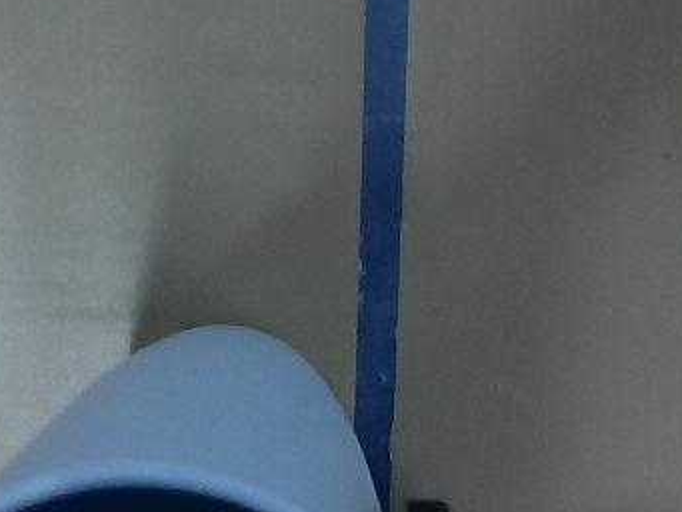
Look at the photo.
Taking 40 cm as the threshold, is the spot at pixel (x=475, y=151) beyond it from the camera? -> Nope.
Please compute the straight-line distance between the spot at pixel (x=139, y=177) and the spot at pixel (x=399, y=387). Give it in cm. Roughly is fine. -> 8
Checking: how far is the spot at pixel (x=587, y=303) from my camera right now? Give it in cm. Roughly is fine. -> 23
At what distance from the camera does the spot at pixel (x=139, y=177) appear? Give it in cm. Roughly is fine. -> 22
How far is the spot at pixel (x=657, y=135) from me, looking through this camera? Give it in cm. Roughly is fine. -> 22
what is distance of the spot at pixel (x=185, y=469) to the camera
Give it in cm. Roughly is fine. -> 14
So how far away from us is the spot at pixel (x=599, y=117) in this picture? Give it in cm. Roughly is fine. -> 21
